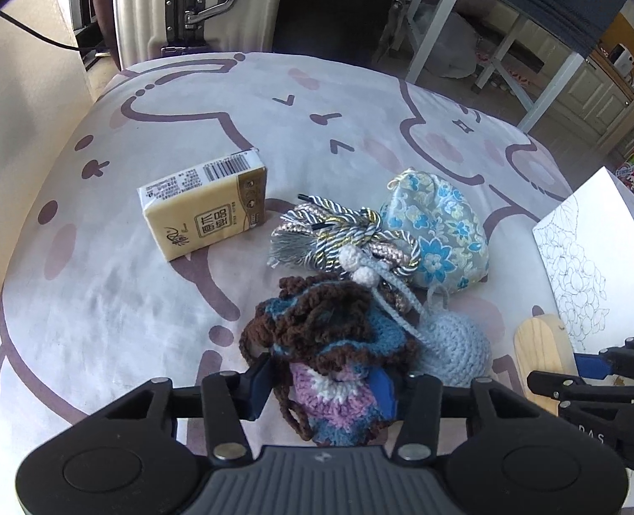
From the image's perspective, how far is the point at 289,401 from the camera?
0.130m

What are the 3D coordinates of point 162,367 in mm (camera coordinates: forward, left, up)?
(155, 90, -61)

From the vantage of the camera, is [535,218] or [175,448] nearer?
[175,448]

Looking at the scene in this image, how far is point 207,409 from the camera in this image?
0.242 ft

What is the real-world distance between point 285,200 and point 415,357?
0.146m

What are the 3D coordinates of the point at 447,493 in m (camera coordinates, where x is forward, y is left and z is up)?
(0.042, -0.025, -0.044)

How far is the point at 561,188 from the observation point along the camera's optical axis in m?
0.386

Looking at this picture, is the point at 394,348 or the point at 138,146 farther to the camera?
the point at 138,146

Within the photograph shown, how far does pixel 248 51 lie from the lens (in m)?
0.365

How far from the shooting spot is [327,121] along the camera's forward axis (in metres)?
0.295

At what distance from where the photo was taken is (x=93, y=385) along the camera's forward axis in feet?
0.458

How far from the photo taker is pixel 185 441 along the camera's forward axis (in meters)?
0.137

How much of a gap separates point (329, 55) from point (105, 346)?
790 millimetres

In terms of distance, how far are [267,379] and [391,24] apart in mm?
828

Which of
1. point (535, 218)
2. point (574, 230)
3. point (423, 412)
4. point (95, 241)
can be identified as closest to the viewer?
point (423, 412)

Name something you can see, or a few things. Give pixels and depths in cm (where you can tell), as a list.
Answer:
- cartoon-print cover [113, 296]: 17.0 cm
- yellow tissue pack [206, 208]: 17.0 cm
- suitcase [188, 15]

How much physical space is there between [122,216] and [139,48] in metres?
0.322

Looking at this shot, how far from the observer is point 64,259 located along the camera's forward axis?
0.576 feet
